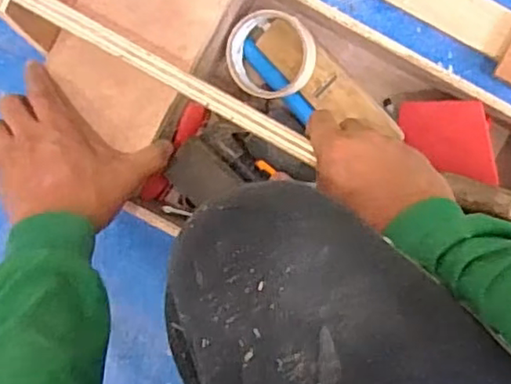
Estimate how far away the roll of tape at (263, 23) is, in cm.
62.1
